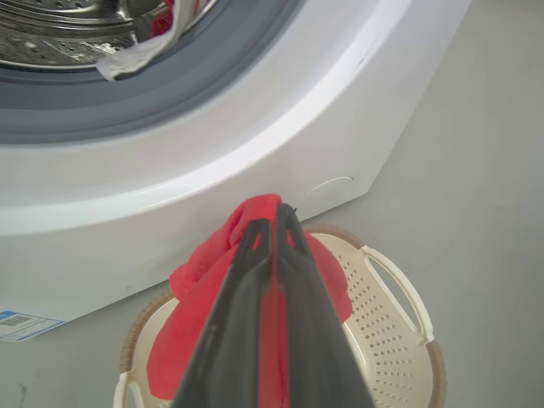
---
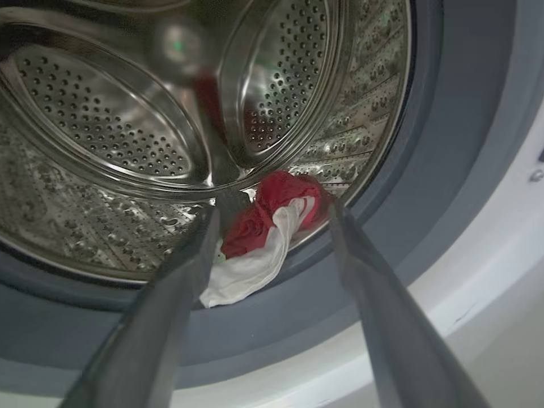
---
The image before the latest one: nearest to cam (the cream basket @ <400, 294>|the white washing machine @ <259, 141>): The white washing machine
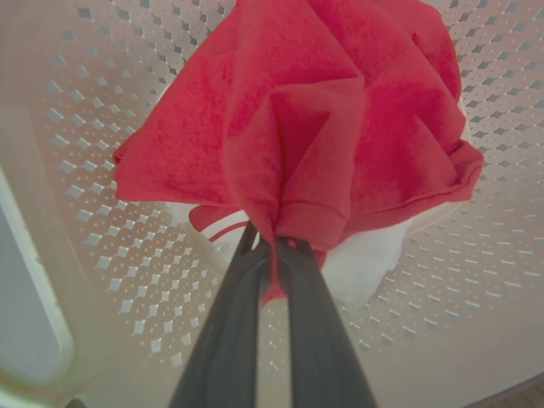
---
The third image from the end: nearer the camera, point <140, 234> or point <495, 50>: Point <140, 234>
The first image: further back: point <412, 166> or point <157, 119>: Point <412, 166>
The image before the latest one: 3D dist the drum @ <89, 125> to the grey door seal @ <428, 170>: 49.0 cm
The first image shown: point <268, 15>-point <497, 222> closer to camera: Point <268, 15>
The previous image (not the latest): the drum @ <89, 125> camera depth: 45.0 cm
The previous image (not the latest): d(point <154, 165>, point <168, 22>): 23.6 cm
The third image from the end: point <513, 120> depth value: 64.8 cm
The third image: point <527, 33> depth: 17.0 cm
